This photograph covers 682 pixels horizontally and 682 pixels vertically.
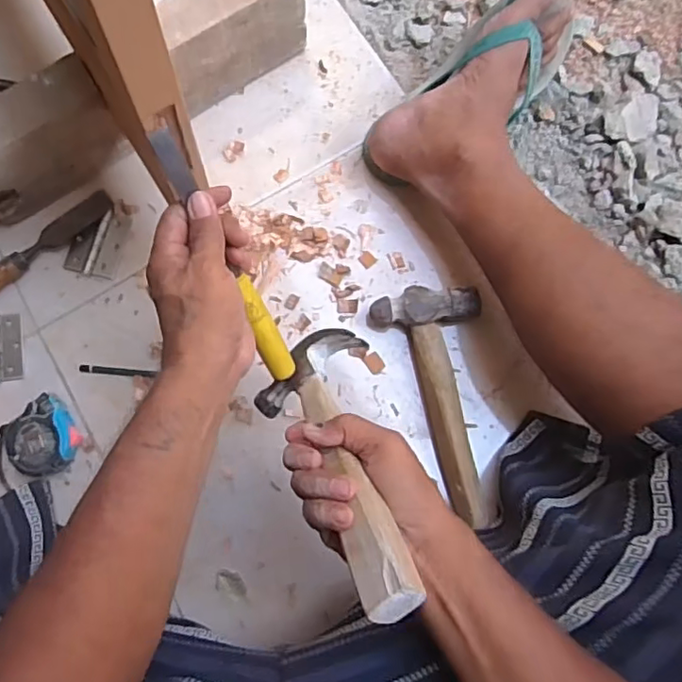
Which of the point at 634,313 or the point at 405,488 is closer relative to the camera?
the point at 405,488

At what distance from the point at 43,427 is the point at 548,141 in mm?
630

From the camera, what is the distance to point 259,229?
2.108 ft

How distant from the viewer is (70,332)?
2.027 feet

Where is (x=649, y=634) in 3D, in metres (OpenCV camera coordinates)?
(0.205, 0.197, 0.421)

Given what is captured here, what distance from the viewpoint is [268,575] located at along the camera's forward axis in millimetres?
592

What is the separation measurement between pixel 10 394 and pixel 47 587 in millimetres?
338

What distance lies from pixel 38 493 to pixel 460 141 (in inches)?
21.32

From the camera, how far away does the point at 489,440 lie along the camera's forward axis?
619 mm

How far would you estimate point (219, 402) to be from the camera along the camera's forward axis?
40.5cm

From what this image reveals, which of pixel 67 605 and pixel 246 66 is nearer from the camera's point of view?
pixel 67 605

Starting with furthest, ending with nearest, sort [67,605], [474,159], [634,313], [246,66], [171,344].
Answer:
[246,66] → [474,159] → [634,313] → [171,344] → [67,605]

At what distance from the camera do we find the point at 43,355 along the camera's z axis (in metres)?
0.612

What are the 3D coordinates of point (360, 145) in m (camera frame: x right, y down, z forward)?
(0.020, -0.225, 0.670)

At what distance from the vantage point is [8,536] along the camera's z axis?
0.519m

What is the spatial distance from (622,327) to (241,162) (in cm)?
42.5

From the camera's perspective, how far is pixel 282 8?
1.983 ft

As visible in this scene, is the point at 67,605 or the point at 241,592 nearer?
the point at 67,605

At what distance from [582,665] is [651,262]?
39.4 centimetres

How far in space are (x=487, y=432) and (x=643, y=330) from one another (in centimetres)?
19.6

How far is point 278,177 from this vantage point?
661 millimetres

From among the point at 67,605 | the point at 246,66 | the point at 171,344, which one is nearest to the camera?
the point at 67,605

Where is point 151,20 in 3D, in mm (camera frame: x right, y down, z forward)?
(-109, -183, 318)
